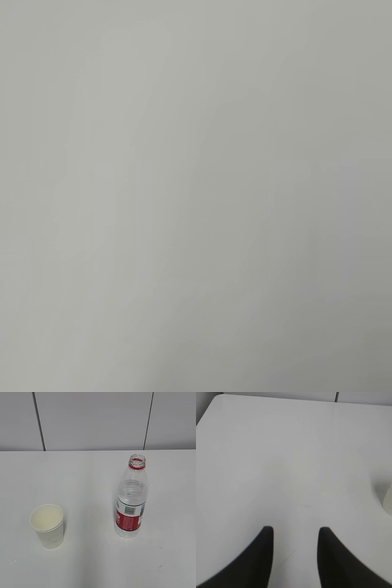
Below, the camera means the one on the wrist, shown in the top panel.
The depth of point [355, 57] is 41.6 centimetres.
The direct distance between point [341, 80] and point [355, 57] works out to 1.5 centimetres.
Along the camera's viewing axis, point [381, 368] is 34.8 centimetres out.
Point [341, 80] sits 41.0 centimetres from the camera.
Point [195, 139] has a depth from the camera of 39.4 centimetres.
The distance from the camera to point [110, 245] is 36.9 centimetres.
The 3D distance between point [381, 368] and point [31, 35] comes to 21.0 centimetres.
